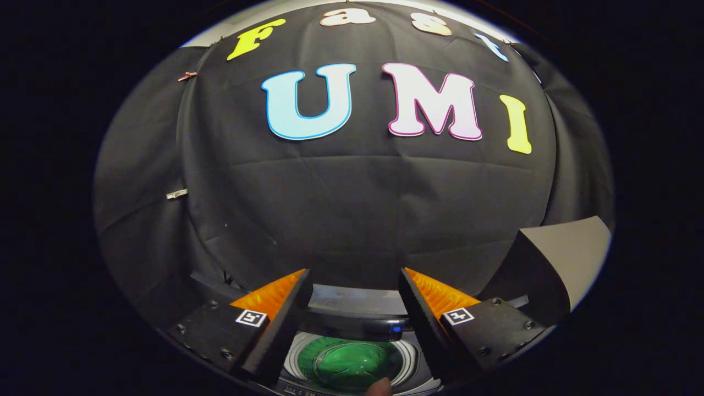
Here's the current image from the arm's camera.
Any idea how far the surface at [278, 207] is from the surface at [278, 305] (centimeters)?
57.5 cm

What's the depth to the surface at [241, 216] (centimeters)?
63.9 cm

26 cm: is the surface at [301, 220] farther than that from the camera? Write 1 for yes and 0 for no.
1

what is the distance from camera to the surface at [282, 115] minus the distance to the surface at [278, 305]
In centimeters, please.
40.4 cm

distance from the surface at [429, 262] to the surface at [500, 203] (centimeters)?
40.9 cm

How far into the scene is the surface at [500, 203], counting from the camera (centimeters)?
55.8 cm

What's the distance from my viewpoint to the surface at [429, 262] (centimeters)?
65.5 cm

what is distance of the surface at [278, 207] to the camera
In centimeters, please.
60.9 cm

